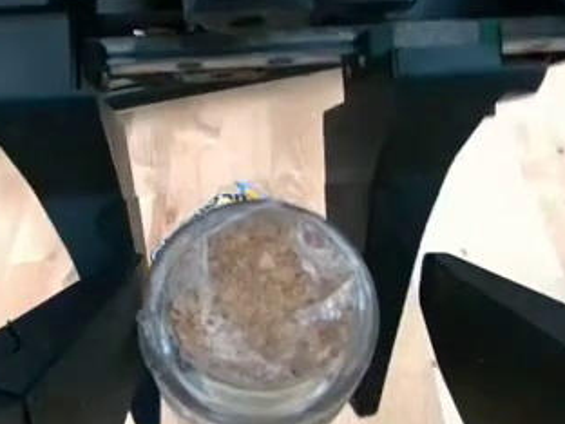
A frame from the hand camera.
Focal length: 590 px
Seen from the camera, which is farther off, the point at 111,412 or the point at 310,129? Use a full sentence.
Comparing the point at 310,129 and the point at 111,412, the more distant object is the point at 310,129.
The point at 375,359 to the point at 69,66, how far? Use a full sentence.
From the point at 375,359 to the point at 69,66 it is 8.5 cm.
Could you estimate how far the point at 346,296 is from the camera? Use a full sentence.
The point at 346,296 has a depth from the camera of 9.1 cm.
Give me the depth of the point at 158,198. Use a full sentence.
The point at 158,198 sits 50.5 cm from the camera.
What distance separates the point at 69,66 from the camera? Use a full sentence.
The photo places the point at 69,66 at a depth of 9.7 cm.
